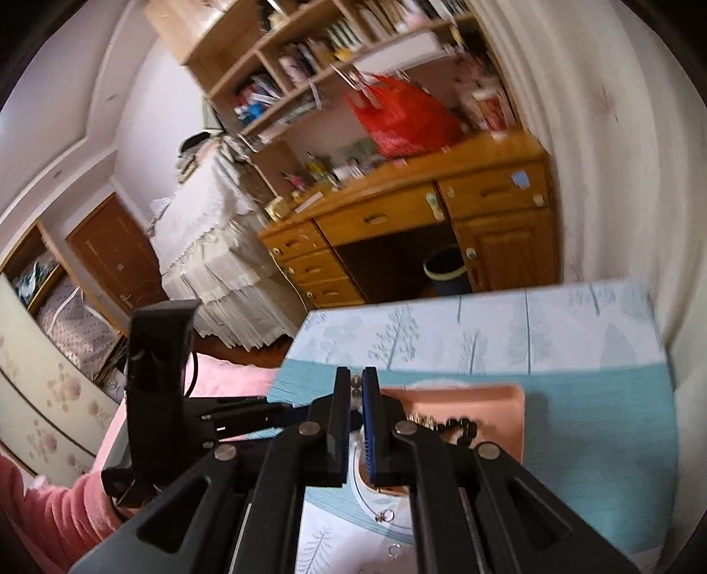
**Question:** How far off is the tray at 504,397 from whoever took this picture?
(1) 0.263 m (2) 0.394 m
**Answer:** (1) 0.263 m

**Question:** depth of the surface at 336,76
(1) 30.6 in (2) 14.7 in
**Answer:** (1) 30.6 in

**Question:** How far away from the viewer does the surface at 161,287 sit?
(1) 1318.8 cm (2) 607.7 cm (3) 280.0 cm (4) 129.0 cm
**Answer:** (3) 280.0 cm

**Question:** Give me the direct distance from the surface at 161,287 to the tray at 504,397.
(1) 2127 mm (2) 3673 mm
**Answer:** (2) 3673 mm

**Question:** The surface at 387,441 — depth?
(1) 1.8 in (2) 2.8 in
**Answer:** (2) 2.8 in

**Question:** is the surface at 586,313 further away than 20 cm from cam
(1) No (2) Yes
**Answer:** (2) Yes

